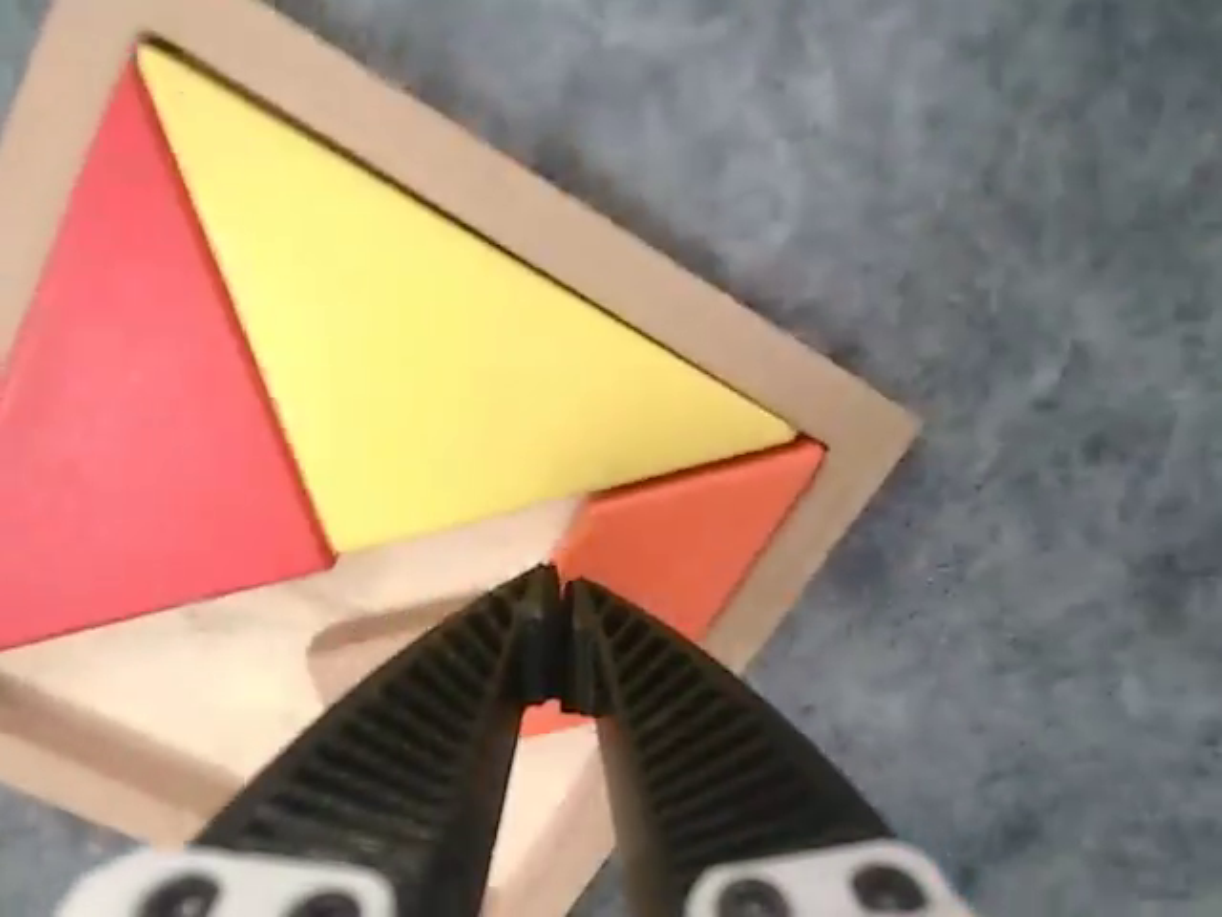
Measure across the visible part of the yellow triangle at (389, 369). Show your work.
Physical span ≈ 4.3 cm
Edge pixels: (312, 498), (472, 233)
Span in pixels = √((472 − 312)² + (498 − 233)²) = 310 px
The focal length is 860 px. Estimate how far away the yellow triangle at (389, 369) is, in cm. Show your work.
Depth = focal length × physical span / span in pixels = 860 × 4.3 / 310 = 11.9 cm
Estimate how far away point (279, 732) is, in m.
0.139
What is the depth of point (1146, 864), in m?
0.158
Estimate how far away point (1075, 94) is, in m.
0.119
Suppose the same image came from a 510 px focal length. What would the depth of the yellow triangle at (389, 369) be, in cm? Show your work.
Depth = focal length × physical span / span in pixels = 510 × 4.3 / 310 = 7.1 cm
